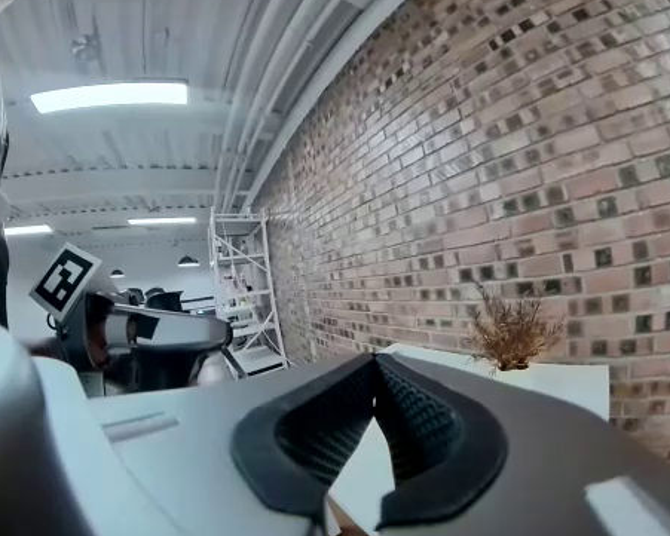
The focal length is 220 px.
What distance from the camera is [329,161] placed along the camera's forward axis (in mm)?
1322

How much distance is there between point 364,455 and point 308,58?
2498mm

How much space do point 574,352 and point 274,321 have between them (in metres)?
2.656

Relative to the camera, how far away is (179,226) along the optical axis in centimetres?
426.9

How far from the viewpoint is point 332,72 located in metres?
1.199

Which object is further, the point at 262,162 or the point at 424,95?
the point at 262,162

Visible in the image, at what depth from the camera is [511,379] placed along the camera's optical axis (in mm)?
390

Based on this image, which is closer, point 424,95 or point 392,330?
point 424,95

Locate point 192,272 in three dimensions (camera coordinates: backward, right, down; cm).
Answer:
(-488.3, -326.2, 14.6)

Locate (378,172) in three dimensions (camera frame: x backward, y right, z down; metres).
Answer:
(-0.960, 0.189, -0.437)

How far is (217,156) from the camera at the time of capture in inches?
118.22

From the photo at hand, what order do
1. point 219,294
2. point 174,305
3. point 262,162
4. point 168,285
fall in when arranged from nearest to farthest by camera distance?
1. point 174,305
2. point 219,294
3. point 262,162
4. point 168,285

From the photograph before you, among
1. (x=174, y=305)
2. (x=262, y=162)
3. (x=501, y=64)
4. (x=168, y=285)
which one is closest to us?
(x=501, y=64)

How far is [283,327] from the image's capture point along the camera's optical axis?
8.358 ft

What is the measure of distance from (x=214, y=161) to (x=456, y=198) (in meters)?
3.613

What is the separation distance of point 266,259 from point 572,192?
2664 millimetres

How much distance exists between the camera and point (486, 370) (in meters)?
0.556

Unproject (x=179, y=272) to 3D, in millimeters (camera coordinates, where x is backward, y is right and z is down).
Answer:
(-4752, -3533, 154)

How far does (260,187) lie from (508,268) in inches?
117.45

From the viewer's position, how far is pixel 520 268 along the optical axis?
503 mm

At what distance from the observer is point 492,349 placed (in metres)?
0.425

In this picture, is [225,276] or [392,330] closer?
[392,330]

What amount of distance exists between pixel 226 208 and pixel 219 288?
87.45 inches
